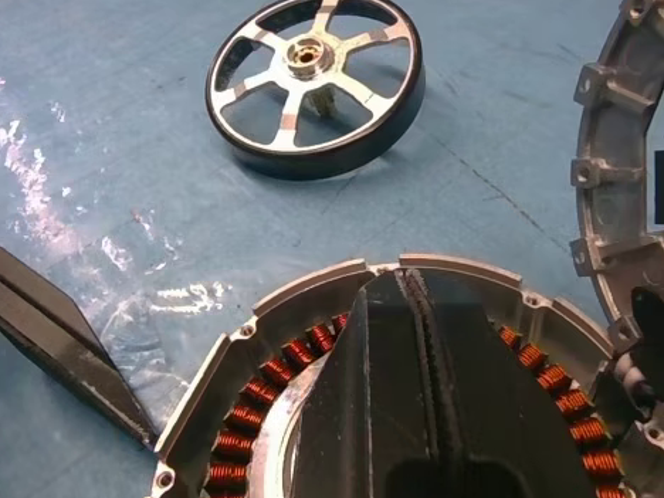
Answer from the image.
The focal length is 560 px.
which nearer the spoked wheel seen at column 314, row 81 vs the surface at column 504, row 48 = The spoked wheel seen at column 314, row 81
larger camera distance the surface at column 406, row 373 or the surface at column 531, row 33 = The surface at column 531, row 33
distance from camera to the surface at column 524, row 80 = 21.9 cm
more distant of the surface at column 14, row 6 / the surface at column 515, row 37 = The surface at column 14, row 6
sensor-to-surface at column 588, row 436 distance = 10.7 cm
